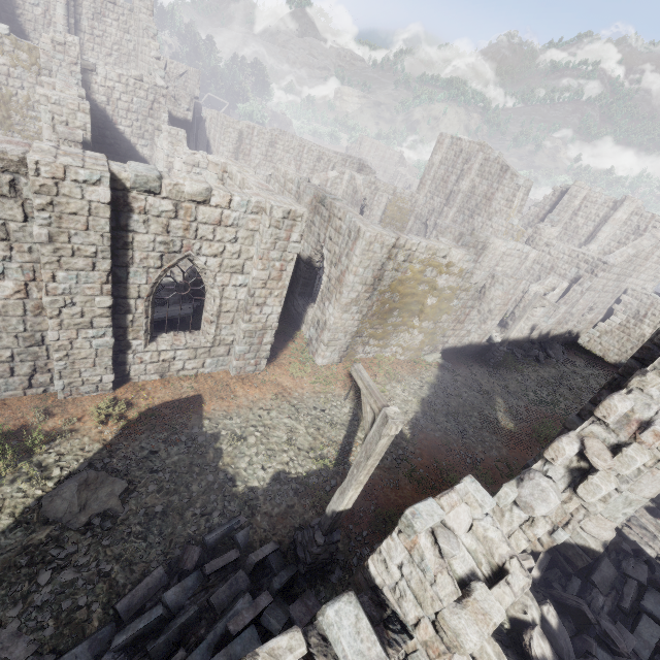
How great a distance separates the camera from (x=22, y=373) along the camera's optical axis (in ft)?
28.7

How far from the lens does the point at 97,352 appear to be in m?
9.07

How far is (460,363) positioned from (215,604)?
628 inches

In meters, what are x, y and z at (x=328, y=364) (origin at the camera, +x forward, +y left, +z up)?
(14.66, 0.07, -1.53)

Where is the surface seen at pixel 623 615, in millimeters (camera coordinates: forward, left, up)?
(6445, -5730, -5569)

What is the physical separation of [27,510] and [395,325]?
1327 centimetres

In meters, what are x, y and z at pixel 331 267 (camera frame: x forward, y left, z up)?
(14.09, -0.07, 2.66)

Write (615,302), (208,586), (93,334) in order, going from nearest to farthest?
(208,586), (93,334), (615,302)

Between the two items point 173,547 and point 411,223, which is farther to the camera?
point 411,223

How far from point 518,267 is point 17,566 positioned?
100 ft

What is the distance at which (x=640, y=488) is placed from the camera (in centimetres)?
602

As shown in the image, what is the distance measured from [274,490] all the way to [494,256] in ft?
72.1

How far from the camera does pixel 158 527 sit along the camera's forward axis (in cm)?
734

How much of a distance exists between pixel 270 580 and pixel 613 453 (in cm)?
675

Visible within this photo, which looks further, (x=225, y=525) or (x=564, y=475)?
(x=225, y=525)

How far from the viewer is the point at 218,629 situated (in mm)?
5668

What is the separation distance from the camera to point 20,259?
7.30m

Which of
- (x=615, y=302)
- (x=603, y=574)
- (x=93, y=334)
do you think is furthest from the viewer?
(x=615, y=302)

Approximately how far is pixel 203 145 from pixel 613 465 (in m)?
37.8

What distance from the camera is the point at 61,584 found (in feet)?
20.0

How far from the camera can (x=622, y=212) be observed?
28.6 m

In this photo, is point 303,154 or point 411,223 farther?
point 411,223

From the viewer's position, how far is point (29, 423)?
27.5 ft
